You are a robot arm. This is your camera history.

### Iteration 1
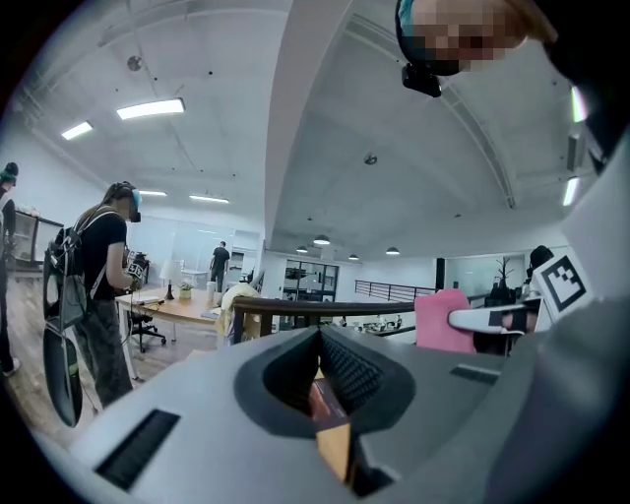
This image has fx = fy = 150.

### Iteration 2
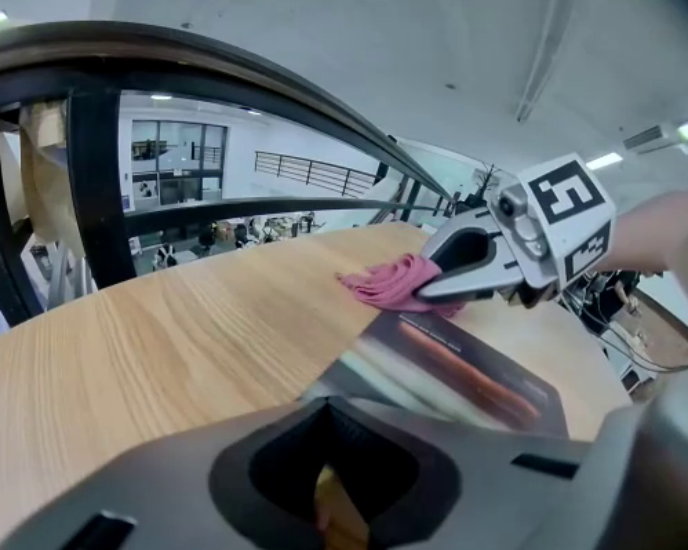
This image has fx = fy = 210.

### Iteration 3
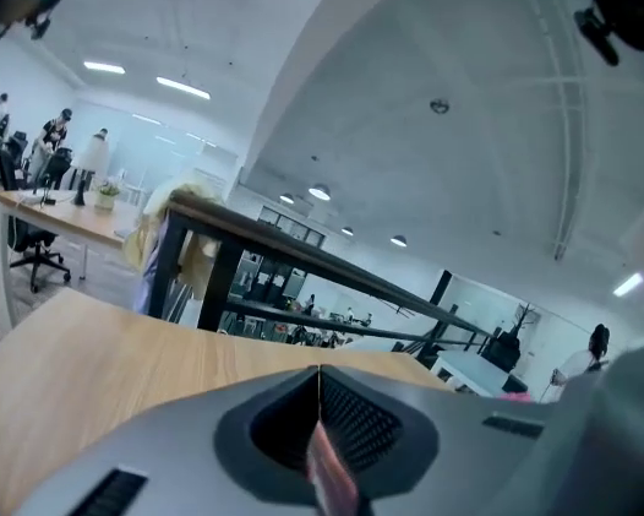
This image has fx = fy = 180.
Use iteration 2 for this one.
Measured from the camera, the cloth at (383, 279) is 0.20 m away.
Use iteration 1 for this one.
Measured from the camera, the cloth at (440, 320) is 0.17 m away.
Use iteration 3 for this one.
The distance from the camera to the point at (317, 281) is 7.19 m.
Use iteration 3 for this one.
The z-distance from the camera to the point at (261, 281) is 6.72 m.
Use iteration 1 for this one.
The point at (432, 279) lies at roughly 4.81 m from the camera.
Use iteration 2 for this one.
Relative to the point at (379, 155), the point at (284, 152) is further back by 5.21 m.
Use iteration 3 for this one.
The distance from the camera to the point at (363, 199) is 5.63 m.
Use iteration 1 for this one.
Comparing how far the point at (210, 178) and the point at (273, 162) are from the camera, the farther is the point at (210, 178).
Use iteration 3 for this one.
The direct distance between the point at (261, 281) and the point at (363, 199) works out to 4.63 m.
